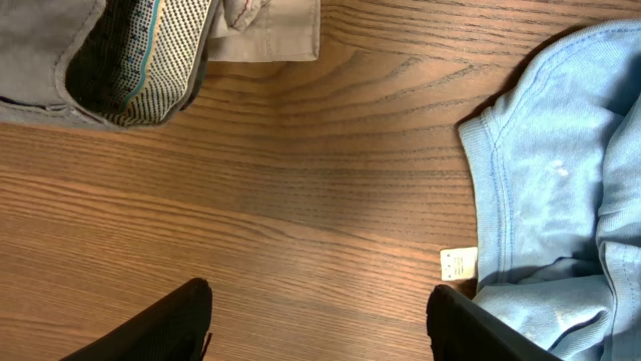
[request] If the left half of the photo were blacked out, could you still see the white tag at 457,259?
[reply] yes
[request] If this photo were rotated 180 degrees, which side would the light blue T-shirt at 553,141 be on, right or left?
[reply] left
